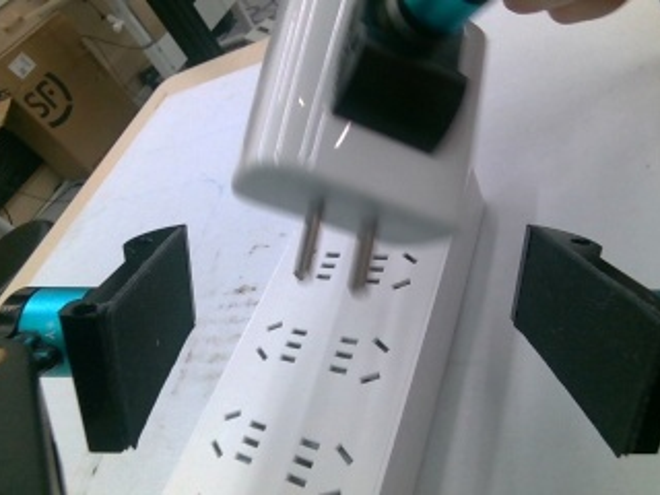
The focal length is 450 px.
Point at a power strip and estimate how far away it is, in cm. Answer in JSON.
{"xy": [312, 427], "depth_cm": 16.7}
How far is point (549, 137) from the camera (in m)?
0.249
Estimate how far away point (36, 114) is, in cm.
241.2
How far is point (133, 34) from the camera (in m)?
2.539
